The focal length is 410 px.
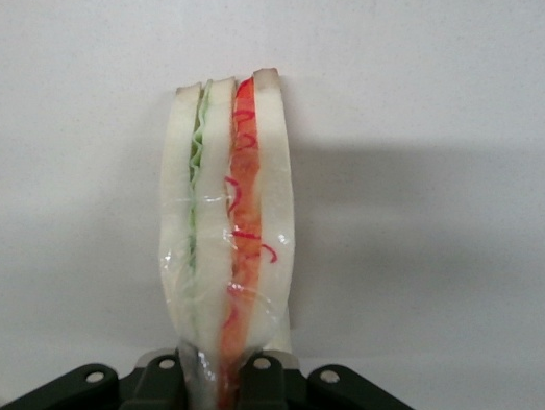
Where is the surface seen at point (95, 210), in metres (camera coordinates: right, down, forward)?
(-0.094, 0.003, 0.210)

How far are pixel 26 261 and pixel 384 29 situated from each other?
220 millimetres

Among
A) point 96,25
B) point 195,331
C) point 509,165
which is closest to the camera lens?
point 195,331

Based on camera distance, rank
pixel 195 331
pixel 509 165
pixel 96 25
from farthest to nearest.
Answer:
pixel 509 165, pixel 96 25, pixel 195 331

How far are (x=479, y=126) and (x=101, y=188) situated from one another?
0.19m

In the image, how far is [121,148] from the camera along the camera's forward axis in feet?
0.66

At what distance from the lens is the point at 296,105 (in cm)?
19.5

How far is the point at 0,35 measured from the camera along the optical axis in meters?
0.18

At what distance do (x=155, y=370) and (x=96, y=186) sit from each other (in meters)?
0.12

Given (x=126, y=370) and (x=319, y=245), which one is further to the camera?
(x=126, y=370)

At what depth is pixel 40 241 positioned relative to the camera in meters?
0.21

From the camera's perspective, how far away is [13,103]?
19.3cm

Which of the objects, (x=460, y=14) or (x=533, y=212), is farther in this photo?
(x=533, y=212)

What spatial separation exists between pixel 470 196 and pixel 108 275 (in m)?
0.20

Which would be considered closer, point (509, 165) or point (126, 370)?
point (509, 165)

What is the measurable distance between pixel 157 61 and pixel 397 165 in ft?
0.42

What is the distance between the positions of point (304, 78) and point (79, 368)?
150 millimetres

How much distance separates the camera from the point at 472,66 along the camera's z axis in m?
0.19

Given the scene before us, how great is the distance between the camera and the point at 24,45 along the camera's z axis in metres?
0.19

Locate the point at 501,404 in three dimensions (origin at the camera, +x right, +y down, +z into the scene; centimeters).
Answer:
(13.7, 11.9, 24.6)

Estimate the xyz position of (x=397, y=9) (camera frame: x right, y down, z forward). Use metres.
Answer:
(0.056, -0.088, 0.183)

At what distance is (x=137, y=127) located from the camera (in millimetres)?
197

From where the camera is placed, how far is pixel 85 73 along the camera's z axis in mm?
190
